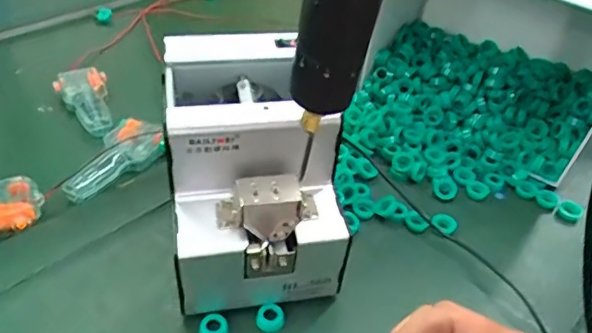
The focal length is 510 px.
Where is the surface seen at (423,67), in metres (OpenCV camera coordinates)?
(0.154, -0.119, 0.614)

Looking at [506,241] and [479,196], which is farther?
[479,196]

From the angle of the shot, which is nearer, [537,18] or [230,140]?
[230,140]

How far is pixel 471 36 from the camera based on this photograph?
2.112ft

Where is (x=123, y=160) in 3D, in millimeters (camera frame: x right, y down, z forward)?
(-177, -6, 521)

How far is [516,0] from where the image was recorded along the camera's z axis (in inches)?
20.23

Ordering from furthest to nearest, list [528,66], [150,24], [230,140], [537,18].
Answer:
[150,24]
[528,66]
[537,18]
[230,140]

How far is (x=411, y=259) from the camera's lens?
464 mm

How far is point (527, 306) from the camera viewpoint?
1.362 feet

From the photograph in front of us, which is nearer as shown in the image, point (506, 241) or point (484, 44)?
point (506, 241)

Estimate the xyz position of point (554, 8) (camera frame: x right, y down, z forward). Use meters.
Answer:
(0.243, -0.149, 0.481)

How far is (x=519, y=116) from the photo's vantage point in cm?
56.0

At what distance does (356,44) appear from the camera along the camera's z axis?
0.792 ft

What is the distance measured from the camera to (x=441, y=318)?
0.802 feet

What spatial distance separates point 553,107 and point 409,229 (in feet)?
0.74

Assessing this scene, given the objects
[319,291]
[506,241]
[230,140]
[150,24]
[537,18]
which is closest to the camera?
[230,140]

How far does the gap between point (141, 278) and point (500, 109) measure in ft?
1.37

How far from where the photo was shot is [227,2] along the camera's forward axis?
93.4cm

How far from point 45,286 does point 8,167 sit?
0.73m

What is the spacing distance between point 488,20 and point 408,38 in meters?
0.10

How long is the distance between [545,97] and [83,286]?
1.620ft

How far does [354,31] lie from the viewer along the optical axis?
0.782 feet

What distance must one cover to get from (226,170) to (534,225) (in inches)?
12.09
